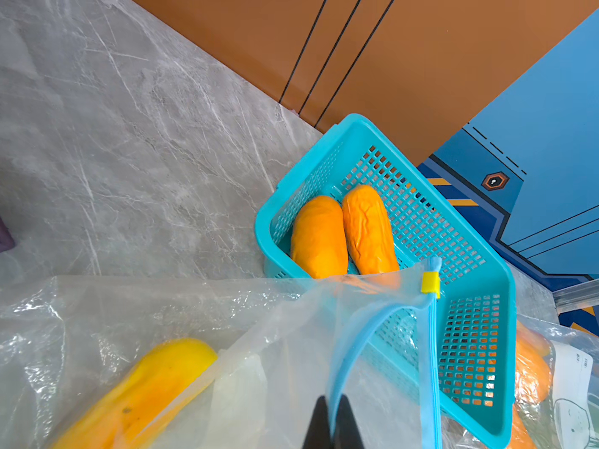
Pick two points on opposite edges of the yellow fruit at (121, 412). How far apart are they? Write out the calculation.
Actual size ≈ 4.7 cm
Opposite edges: (105, 395), (150, 443)
Size in pixels = √((150 − 105)² + (443 − 395)²) = 66 px
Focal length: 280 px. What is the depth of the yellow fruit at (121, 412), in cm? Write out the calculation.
Distance = focal length × actual size / size in pixels = 280 × 4.7 / 66 = 19.9 cm
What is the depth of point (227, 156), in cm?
38.4
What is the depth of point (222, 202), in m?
0.35
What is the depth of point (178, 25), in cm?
43.3
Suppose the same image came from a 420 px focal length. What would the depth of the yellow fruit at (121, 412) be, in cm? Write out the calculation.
Distance = focal length × actual size / size in pixels = 420 × 4.7 / 66 = 29.9 cm
